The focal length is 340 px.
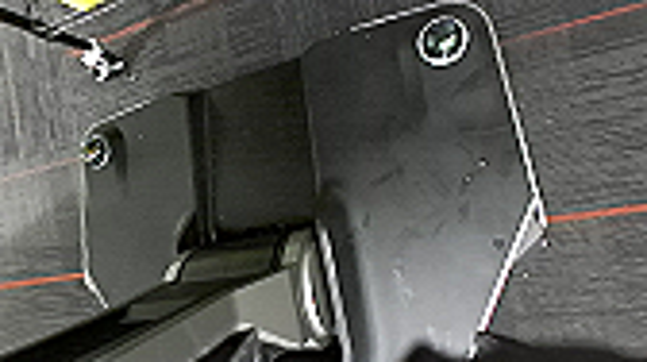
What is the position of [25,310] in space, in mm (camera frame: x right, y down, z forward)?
(-886, 386, 1021)

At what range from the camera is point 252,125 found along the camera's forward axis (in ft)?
1.684

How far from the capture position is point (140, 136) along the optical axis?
53.4 centimetres

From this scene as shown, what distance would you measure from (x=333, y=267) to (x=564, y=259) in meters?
0.485

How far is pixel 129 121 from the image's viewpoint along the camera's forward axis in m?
0.546

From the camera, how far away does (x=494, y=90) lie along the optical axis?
368mm

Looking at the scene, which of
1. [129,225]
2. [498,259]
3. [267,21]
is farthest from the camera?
[267,21]

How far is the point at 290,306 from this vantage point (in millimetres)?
341

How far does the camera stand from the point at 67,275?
96.2 cm

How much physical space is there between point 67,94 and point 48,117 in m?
0.099

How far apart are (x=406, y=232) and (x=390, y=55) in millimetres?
215

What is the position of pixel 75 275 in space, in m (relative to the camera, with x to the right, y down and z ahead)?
(-0.683, 0.261, 0.953)

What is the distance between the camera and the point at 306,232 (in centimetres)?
37.8

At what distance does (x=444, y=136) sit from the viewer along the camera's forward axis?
0.382 m

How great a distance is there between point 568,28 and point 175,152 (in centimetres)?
69.5

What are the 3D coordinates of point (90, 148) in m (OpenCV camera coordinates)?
(-0.368, -0.059, 0.550)

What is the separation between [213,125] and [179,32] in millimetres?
431

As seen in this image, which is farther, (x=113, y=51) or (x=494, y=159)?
(x=113, y=51)

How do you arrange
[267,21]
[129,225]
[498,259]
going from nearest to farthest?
[498,259] → [129,225] → [267,21]

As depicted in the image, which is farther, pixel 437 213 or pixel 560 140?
pixel 560 140

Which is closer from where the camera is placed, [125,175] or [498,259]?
[498,259]

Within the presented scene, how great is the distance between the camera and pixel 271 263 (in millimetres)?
351

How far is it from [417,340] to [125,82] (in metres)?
0.905
